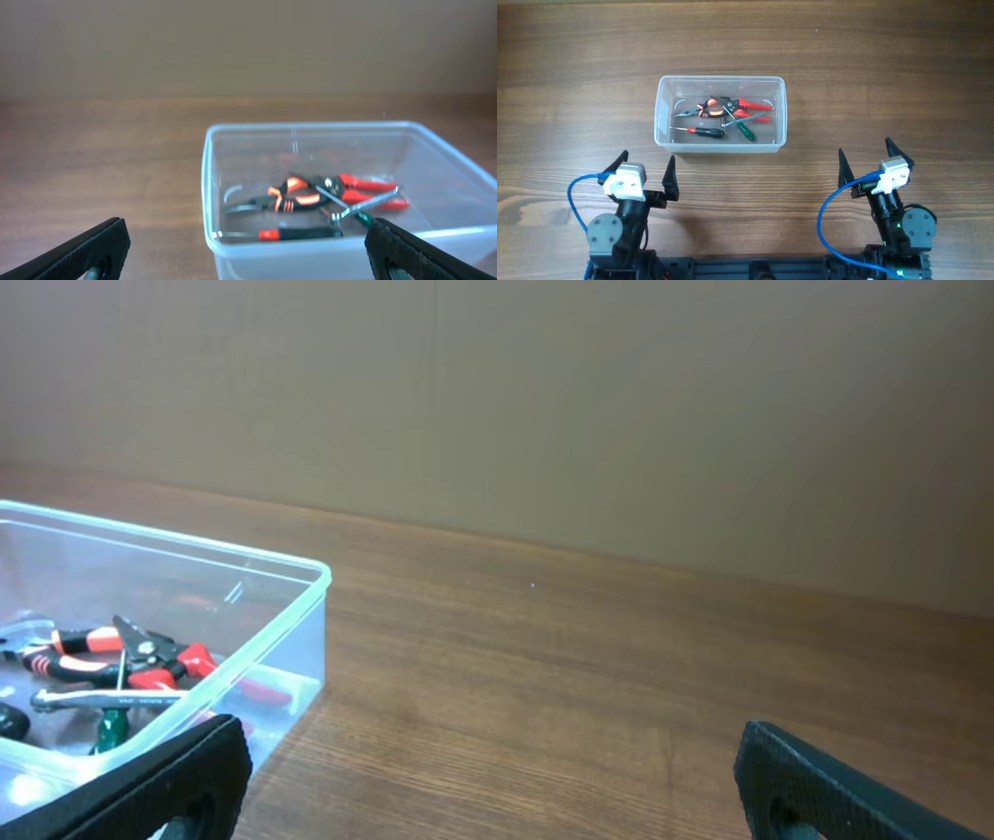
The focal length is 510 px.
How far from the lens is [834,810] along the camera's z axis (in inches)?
2.72

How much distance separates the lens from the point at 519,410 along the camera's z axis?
58.7 centimetres

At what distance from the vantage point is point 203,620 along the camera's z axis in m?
0.387

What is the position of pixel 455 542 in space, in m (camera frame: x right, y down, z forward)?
(-0.045, -0.020, 0.629)

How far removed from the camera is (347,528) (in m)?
0.642

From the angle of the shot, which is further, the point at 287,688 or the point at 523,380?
the point at 523,380

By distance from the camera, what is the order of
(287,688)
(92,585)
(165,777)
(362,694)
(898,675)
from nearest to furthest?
1. (165,777)
2. (287,688)
3. (362,694)
4. (92,585)
5. (898,675)

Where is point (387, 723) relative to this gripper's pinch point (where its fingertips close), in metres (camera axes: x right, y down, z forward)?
(-0.073, 0.081, 0.256)

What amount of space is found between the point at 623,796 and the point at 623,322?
1.483 ft

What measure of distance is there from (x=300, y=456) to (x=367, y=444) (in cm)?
10.1

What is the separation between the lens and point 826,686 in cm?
43.0

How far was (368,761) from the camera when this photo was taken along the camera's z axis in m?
0.322

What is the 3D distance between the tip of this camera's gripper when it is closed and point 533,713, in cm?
29.2

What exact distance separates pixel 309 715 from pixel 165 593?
152 millimetres

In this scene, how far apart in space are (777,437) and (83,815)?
2.031 feet

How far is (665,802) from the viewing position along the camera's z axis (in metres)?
0.311

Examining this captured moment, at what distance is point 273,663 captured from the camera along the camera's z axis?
283mm

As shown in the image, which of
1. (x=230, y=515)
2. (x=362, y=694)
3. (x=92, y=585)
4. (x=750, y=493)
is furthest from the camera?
(x=230, y=515)

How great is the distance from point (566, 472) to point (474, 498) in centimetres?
12.1

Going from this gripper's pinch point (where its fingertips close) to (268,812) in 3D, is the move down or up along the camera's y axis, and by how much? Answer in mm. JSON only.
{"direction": "down", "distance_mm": 109}

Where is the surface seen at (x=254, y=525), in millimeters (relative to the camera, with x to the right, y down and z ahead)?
(-299, -42, 629)

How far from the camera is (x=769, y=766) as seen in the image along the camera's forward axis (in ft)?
0.277

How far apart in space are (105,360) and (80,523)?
1.444 ft

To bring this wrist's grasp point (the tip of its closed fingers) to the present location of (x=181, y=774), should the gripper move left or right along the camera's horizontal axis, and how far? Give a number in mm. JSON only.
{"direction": "left", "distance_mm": 47}

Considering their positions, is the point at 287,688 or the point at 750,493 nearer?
the point at 287,688

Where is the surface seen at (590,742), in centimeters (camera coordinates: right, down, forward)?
(6.9, 12.9, 35.1)

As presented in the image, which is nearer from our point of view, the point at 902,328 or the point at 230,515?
the point at 902,328
